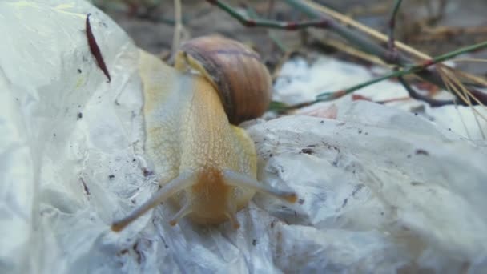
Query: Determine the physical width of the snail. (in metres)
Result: 0.029 m
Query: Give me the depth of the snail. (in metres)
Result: 0.203 m
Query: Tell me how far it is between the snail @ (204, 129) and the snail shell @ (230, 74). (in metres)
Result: 0.030 m
